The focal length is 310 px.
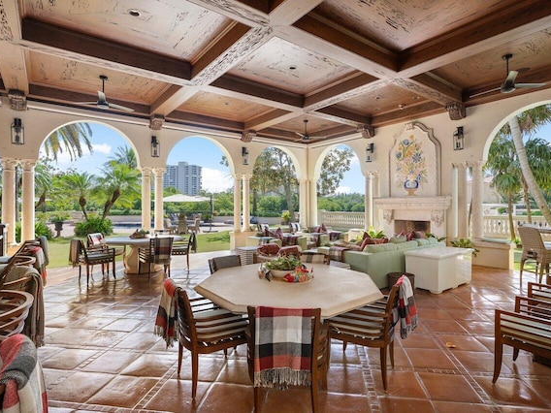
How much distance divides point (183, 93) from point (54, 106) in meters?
2.95

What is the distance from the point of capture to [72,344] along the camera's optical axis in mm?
3042

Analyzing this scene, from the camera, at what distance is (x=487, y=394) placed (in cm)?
217

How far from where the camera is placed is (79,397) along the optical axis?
221 cm

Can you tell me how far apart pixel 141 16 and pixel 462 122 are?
653 cm

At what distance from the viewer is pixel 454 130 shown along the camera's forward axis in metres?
6.96

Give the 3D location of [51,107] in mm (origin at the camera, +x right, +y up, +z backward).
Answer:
(-4636, 2065, -6571)

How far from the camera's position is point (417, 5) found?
351cm

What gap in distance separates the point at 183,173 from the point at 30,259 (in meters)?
27.1

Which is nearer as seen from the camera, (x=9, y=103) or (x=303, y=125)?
(x=9, y=103)

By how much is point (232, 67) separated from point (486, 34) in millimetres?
3495

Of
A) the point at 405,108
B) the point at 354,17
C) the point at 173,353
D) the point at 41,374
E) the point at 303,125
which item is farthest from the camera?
the point at 303,125

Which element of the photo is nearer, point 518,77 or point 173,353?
point 173,353

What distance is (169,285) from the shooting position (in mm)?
2320

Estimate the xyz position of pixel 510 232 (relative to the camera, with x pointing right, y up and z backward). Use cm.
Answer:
(699, -76, -904)

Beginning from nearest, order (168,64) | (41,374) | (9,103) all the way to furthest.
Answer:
(41,374) < (168,64) < (9,103)

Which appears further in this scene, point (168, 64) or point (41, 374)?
point (168, 64)

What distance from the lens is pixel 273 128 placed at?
9512mm

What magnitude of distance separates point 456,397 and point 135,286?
15.3 ft

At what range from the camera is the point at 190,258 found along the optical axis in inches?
301

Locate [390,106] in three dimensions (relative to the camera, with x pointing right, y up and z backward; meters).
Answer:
(2.82, 2.46, -7.52)

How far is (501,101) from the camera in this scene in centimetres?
614

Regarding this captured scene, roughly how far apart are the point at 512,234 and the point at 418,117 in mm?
4738
